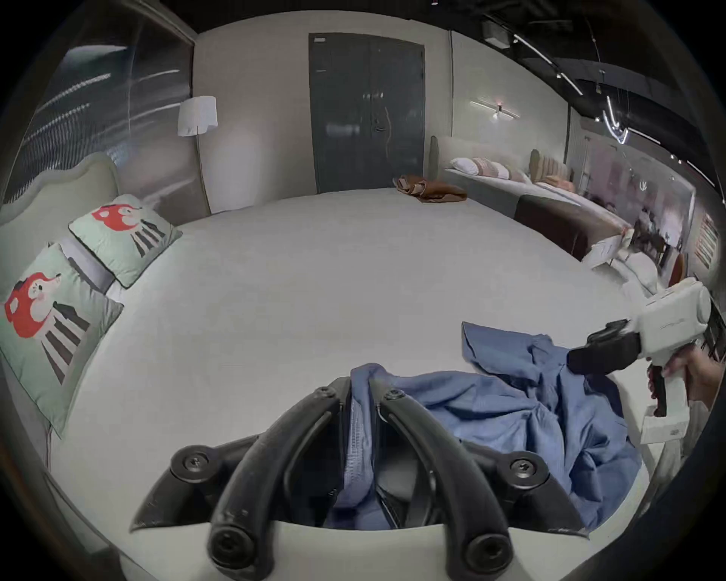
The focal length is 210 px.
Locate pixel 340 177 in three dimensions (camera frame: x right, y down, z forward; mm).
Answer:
(-283, -1379, 2404)

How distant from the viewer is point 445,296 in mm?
358

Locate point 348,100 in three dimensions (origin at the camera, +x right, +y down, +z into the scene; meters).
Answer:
(-0.169, -2.173, 1.836)

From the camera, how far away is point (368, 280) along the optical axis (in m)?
0.400

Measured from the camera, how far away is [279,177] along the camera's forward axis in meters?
2.158

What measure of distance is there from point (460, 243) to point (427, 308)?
11.57 inches

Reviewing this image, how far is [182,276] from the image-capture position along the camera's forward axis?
0.446 meters

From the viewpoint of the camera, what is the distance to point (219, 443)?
0.164 meters

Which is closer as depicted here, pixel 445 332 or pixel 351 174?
pixel 445 332

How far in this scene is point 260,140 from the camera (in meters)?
1.832

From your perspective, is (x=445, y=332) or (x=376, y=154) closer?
(x=445, y=332)

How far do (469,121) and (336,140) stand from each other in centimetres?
196.9

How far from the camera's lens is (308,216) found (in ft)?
2.383

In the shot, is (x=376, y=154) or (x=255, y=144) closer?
(x=255, y=144)

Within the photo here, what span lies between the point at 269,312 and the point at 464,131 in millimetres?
3434

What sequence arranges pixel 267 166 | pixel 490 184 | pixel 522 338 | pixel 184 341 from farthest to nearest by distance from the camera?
1. pixel 267 166
2. pixel 490 184
3. pixel 184 341
4. pixel 522 338

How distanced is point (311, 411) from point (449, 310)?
30.2 centimetres

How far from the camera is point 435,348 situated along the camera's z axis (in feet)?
0.893

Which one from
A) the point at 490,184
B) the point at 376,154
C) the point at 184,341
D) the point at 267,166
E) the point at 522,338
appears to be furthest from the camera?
the point at 376,154

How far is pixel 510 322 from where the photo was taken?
299 mm

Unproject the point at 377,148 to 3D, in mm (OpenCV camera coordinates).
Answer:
(177, -1746, 2296)

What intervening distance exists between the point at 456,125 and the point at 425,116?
505 mm

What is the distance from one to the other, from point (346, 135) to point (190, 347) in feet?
8.686
